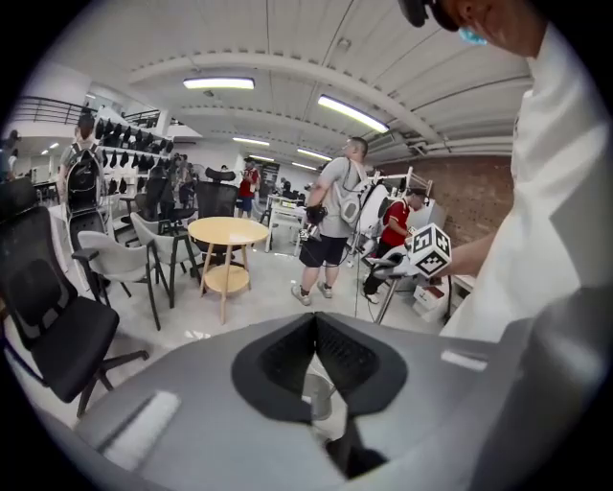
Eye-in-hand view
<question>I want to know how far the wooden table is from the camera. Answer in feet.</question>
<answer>roughly 2.8 feet</answer>
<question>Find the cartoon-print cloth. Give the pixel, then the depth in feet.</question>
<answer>not visible</answer>
